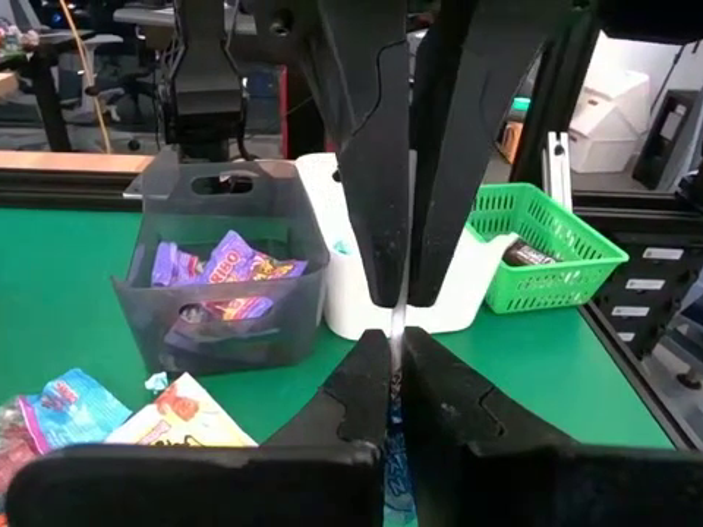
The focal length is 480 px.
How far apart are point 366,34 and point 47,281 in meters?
0.411

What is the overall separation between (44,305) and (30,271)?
59mm

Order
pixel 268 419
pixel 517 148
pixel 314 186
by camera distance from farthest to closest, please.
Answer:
pixel 517 148, pixel 314 186, pixel 268 419

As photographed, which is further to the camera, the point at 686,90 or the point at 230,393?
the point at 686,90

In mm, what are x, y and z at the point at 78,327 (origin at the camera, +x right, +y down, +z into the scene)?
(-211, 49, 353)

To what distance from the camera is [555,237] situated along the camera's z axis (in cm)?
46.2

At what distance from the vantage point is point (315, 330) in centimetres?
33.1

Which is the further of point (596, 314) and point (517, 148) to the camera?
point (517, 148)

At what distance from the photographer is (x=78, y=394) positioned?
286mm

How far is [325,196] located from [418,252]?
387 mm

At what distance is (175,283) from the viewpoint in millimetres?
367

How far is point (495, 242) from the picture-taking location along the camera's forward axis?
351 millimetres

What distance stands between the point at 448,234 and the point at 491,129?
0.023 m

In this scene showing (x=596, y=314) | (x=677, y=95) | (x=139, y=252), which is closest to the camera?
(x=139, y=252)

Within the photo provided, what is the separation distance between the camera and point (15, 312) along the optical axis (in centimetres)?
36.0

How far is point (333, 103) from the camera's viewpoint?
109 millimetres

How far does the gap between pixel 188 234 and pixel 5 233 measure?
187mm

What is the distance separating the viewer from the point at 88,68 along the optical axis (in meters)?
1.957

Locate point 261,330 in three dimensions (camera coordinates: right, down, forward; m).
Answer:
(-0.060, 0.044, 0.310)

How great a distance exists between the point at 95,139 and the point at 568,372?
2.439 metres

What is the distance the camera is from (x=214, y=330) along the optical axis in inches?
11.79

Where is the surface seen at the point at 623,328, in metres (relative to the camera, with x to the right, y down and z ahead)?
(0.346, 0.083, 0.619)

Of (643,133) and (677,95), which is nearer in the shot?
(677,95)
